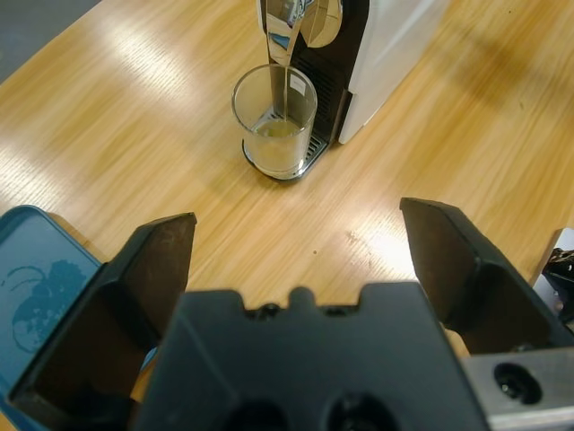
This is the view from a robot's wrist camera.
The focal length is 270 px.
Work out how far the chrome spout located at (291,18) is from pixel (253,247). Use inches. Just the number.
8.3

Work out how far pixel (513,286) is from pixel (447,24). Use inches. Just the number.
18.9

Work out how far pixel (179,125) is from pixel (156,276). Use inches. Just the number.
11.9

